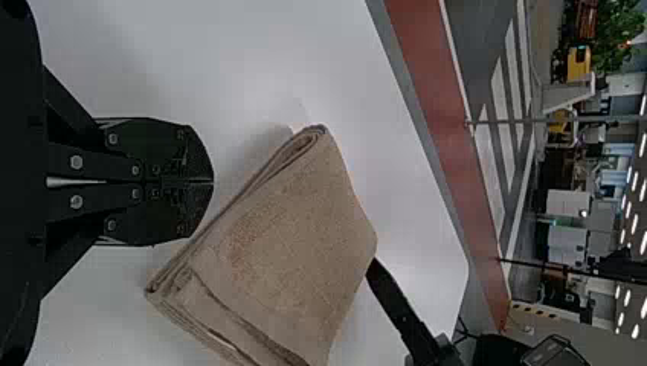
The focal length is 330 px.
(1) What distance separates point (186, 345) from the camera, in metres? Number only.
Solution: 0.257
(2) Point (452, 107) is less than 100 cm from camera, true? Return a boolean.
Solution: False
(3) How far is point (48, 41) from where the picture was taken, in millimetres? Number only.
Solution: 180
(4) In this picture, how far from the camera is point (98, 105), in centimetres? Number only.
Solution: 20.1
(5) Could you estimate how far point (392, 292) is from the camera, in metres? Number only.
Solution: 0.367
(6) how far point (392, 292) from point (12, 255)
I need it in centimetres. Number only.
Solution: 33.4
